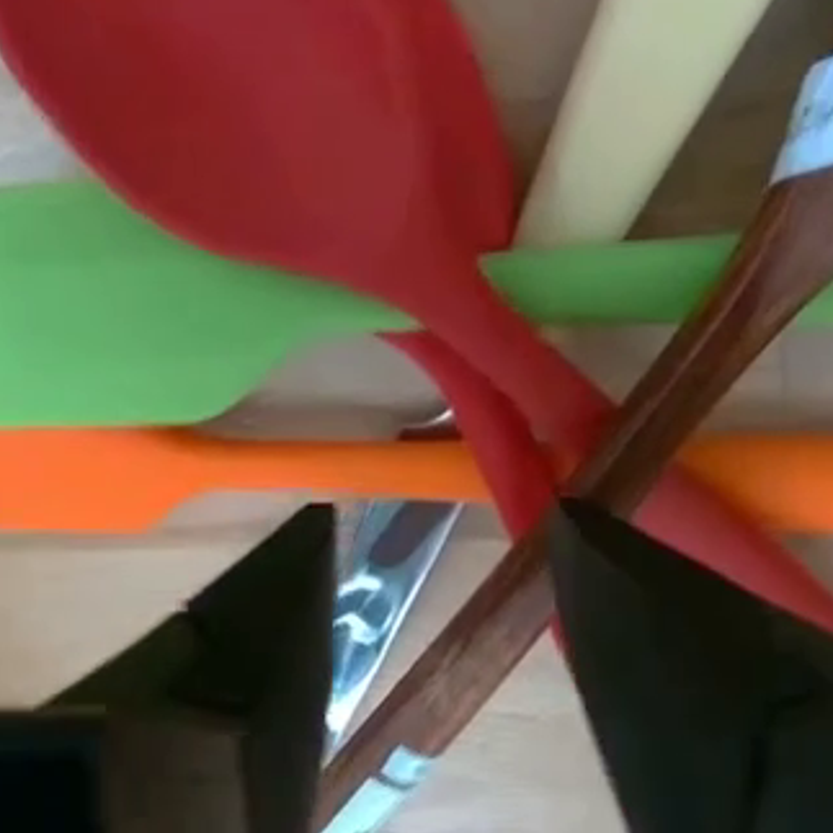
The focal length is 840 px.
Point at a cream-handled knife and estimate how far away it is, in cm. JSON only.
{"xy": [664, 39], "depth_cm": 10.0}
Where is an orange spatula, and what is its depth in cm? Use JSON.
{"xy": [303, 473], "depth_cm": 14.7}
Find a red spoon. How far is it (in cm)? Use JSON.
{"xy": [277, 143], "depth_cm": 10.6}
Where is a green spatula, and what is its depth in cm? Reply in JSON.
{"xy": [122, 310], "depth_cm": 12.2}
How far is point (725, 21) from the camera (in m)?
0.097
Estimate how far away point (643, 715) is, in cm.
7.8
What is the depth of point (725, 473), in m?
0.126
